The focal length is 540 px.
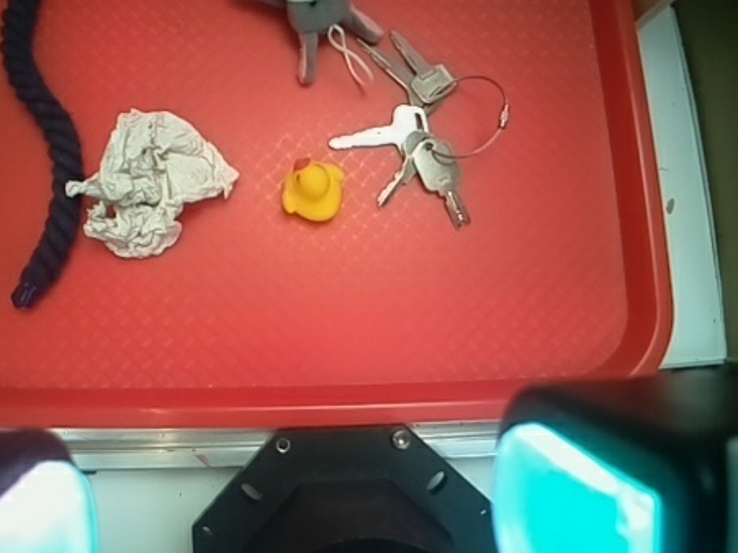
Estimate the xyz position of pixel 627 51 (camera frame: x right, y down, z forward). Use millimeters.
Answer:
(146, -126, 306)

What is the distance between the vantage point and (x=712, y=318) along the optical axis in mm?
320

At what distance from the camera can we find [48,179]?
0.268 m

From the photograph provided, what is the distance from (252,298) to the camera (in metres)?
0.279

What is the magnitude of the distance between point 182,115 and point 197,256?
0.078 meters

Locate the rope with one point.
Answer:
(38, 110)

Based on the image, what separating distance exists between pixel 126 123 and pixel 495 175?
7.69 inches

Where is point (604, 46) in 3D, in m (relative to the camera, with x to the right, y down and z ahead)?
(0.137, -0.132, 0.314)

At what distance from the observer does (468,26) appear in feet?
1.004

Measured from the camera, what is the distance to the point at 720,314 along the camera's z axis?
321mm

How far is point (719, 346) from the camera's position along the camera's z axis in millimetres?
320

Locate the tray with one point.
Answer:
(293, 372)

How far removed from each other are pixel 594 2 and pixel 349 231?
0.200 meters

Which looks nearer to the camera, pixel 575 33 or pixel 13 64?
pixel 13 64

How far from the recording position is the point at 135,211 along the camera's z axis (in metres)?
0.255

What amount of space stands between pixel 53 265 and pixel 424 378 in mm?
202

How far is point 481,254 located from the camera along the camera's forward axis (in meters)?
0.297
